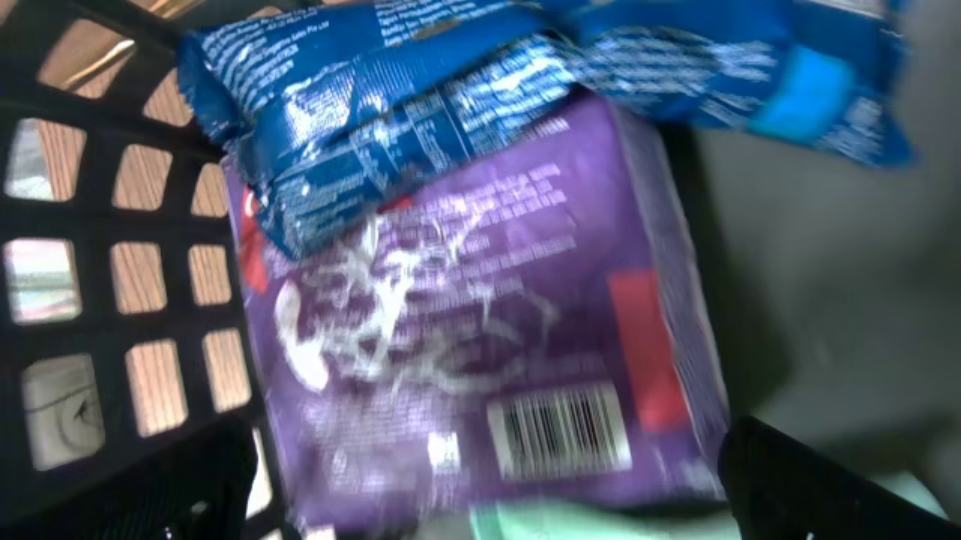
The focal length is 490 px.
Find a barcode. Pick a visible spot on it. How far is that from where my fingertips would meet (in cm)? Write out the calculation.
Where the fingertips would meet: pixel (478, 443), depth ≈ 9.5 cm
Barcode: pixel (559, 434), depth ≈ 11.7 cm
Ahead = object depth - fingertip depth = 11.7 - 9.5 = 2.2 cm
Right of the fingertips ≈ 1.9 cm
Down from the fingertips ≈ 0.5 cm
Distance = √(ahead² + right² + down²) = √(2.2² + 1.9² + 0.5²) = 2.9 cm
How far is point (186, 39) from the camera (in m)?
0.121
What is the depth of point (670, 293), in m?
0.115
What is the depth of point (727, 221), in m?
0.152
